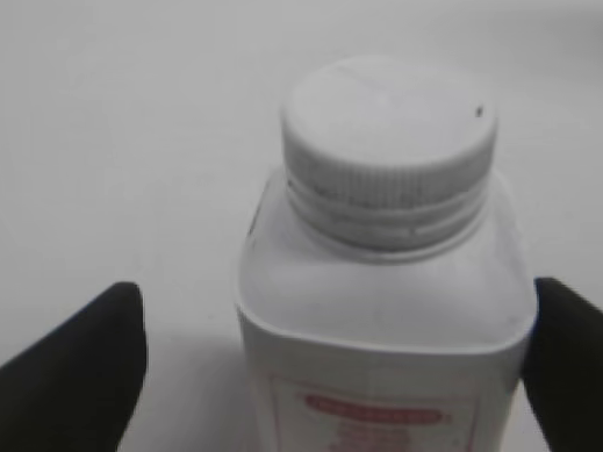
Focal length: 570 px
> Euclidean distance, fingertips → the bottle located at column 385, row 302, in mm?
24
